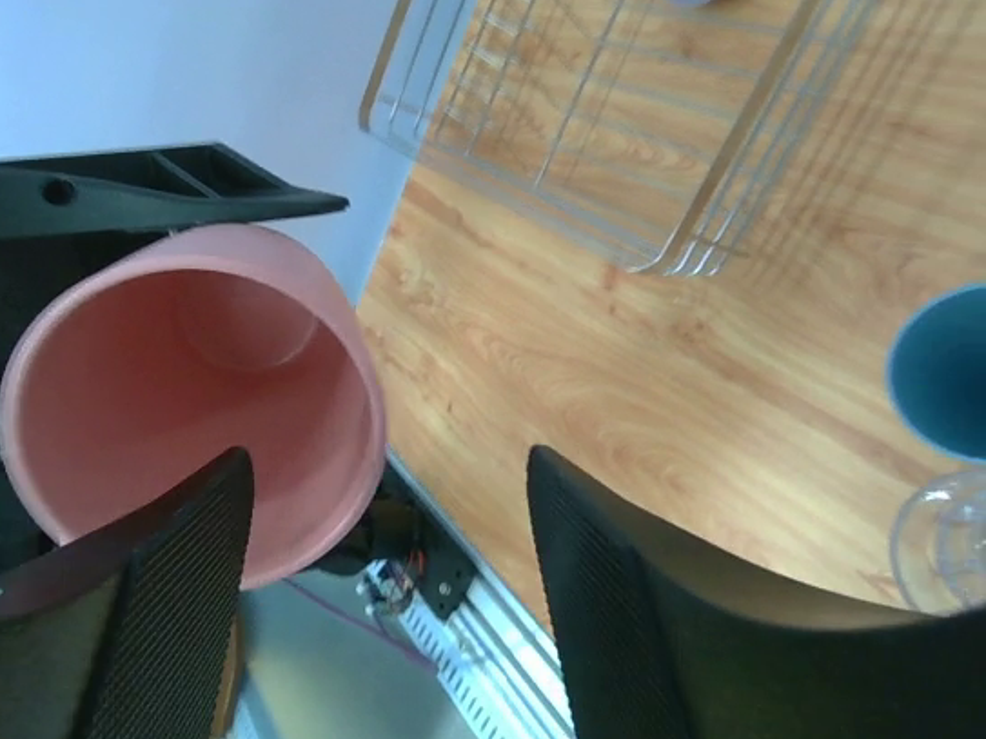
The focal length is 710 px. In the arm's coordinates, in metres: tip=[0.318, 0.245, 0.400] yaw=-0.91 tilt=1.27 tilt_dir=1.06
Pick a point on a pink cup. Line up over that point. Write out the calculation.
Pink cup: pixel (213, 342)
Going straight down, the gripper lands at: (946, 481)
Offset right in the picture ≈ -0.092 m
Offset up in the picture ≈ 0.040 m
Picture right, in the arm's axes = (cos(yaw), sin(yaw)) = (cos(-0.91), sin(-0.91)) = (0.614, -0.790)
Picture up, in the arm's axes = (-sin(yaw), cos(yaw)) = (0.790, 0.614)
Move = offset right * picture right + offset up * picture up = -0.092 * (0.614, -0.790) + 0.040 * (0.790, 0.614) = (-0.025, 0.097) m
Goal = tip + move = (0.318, 0.245) + (-0.025, 0.097) = (0.293, 0.342) m
Distance to move = sqrt((-0.025)^2 + 0.097^2) = 0.100 m
Lined up already (within 0.02 m)? 0.100 >= 0.02, so no
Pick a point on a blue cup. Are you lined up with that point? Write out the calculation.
Blue cup: pixel (939, 347)
Going straight down, the gripper lands at: (946, 481)
Offset right in the picture ≈ 0.025 m
Offset up in the picture ≈ 0.060 m
Picture right, in the arm's axes = (cos(yaw), sin(yaw)) = (cos(-0.91), sin(-0.91)) = (0.614, -0.790)
Picture up, in the arm's axes = (-sin(yaw), cos(yaw)) = (0.790, 0.614)
Move = offset right * picture right + offset up * picture up = 0.025 * (0.614, -0.790) + 0.060 * (0.790, 0.614) = (0.063, 0.017) m
Goal = tip + move = (0.318, 0.245) + (0.063, 0.017) = (0.381, 0.262) m
Distance to move = sqrt(0.063^2 + 0.017^2) = 0.065 m
Lined up (within 0.02 m)? 0.065 >= 0.02, so no
